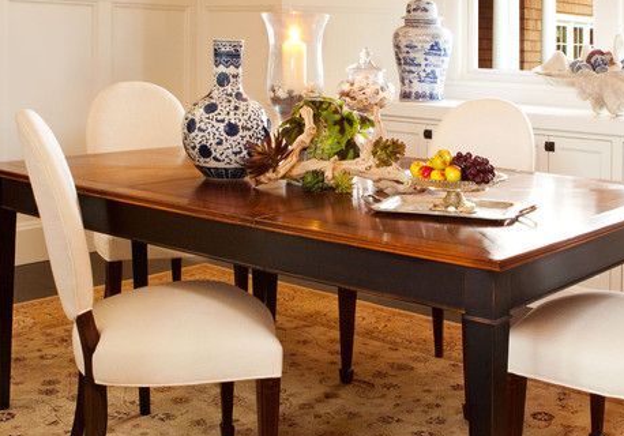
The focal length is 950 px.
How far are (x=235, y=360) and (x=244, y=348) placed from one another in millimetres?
36

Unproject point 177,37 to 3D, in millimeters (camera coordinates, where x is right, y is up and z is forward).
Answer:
(-804, 1092, 5790)

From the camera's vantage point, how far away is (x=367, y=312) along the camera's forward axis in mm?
4236

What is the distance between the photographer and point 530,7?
498cm

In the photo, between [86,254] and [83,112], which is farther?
[83,112]

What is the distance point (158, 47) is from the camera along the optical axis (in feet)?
18.7

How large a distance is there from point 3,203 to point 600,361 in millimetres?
1894

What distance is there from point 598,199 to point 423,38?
8.02 feet

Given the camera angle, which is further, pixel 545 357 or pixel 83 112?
pixel 83 112

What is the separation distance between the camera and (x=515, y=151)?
3.28 m

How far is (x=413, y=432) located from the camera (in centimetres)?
294

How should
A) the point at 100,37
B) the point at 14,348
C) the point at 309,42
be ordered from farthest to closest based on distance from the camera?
the point at 100,37 → the point at 14,348 → the point at 309,42

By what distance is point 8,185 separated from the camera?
3063 millimetres

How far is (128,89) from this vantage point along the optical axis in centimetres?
370

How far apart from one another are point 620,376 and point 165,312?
1.11m

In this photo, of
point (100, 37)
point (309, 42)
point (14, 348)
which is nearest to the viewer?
point (309, 42)

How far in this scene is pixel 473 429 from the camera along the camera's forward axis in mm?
1905

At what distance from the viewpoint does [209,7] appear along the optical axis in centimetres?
578

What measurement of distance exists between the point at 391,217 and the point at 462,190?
0.23 metres

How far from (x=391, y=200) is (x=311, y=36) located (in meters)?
0.62

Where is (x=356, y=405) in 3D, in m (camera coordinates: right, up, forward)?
(0.15, -0.61, 3.16)

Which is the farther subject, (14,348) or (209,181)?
(14,348)

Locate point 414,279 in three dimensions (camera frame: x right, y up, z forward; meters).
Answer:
(0.21, -0.13, 1.96)
